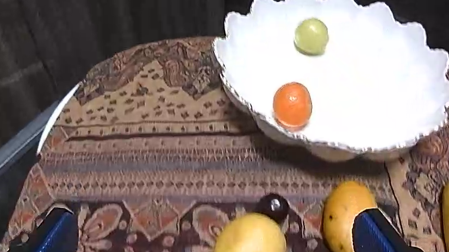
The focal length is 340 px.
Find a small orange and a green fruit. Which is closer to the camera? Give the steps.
Small orange: at (293, 104), depth ≈ 33.2 cm
Green fruit: at (310, 36), depth ≈ 41.9 cm
Depths: 33.2 < 41.9
Closer: small orange
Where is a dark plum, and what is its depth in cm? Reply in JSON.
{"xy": [272, 207], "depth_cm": 27.4}
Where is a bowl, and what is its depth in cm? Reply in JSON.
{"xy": [339, 95], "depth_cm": 39.0}
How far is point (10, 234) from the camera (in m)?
0.278
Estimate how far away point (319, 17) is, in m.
0.447
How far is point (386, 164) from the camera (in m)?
0.315
